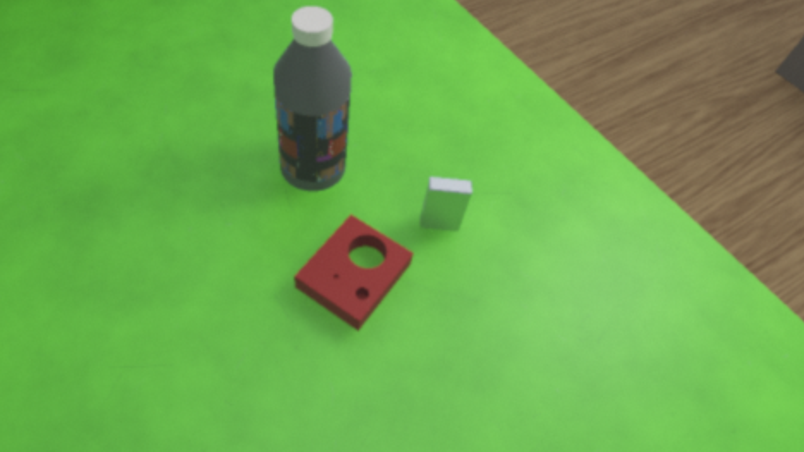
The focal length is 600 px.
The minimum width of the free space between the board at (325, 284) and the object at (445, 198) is 3.7 centimeters.
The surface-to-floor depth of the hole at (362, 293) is 1.3 centimeters.
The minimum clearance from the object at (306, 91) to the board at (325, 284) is 4.6 centimeters.
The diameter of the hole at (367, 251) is 3.3 centimeters.
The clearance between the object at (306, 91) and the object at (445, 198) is 8.4 centimeters.
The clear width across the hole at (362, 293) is 1.2 centimeters.
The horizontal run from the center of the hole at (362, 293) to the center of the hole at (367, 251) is 4.1 centimeters.
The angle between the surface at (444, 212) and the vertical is 0°.
